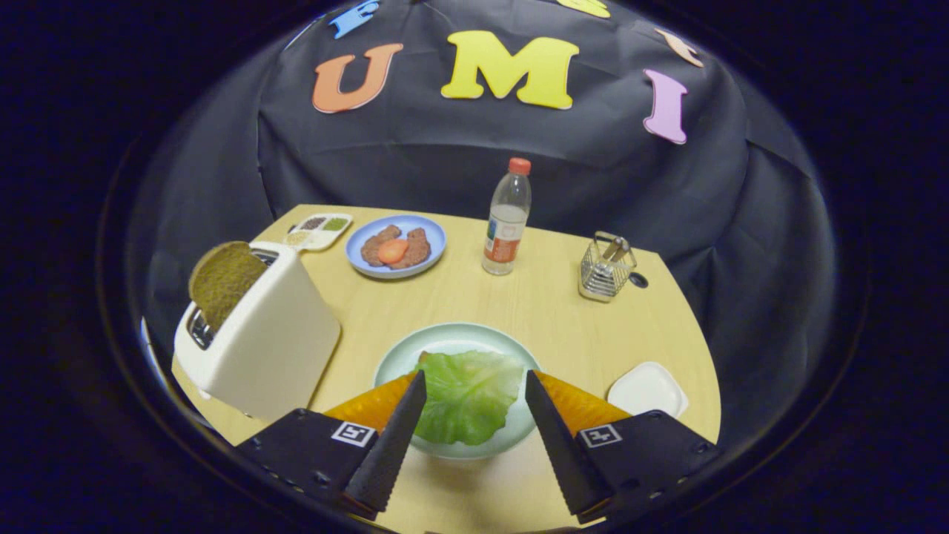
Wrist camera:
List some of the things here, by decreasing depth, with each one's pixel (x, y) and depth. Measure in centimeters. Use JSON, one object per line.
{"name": "blue plate", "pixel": [437, 236], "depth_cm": 49.7}
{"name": "brown meat patty", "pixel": [418, 251], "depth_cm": 45.4}
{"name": "small white dish", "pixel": [318, 238], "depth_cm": 44.8}
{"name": "brown meat patty", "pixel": [369, 251], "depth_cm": 43.3}
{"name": "tomato slice", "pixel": [391, 251], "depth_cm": 42.2}
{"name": "metal wire basket", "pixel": [608, 262], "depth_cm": 35.6}
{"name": "clear plastic bottle", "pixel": [511, 202], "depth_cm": 34.4}
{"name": "light green plate", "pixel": [402, 357], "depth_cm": 27.5}
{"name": "small white dish", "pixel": [649, 386], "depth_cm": 25.4}
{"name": "green lettuce leaf", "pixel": [470, 394], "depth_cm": 23.3}

